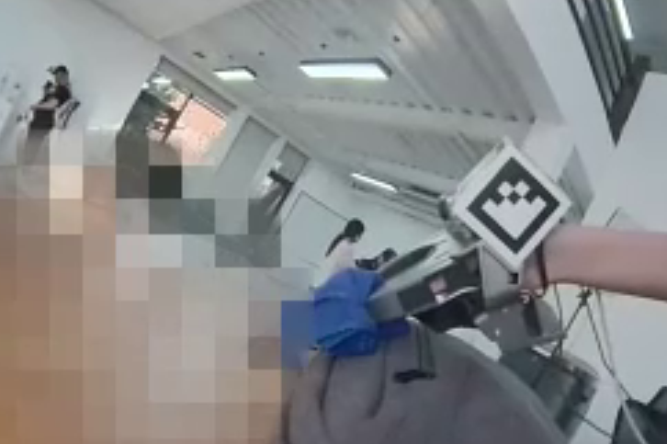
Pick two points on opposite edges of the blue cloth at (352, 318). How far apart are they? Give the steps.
Actual span ≈ 7.0 cm
Endpoints: (329, 279), (373, 352)
Apparent span = √((373 - 329)² + (352 - 279)²) = 85 px
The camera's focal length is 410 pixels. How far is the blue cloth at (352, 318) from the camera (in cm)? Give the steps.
Depth = focal length × actual span / apparent span = 410 × 7.0 / 85 = 33.8 cm
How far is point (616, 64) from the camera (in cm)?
302.8
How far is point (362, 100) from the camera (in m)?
4.314
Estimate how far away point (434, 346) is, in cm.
38.1
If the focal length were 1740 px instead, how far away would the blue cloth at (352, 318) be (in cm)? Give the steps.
Depth = focal length × actual span / apparent span = 1740 × 7.0 / 85 = 143.3 cm
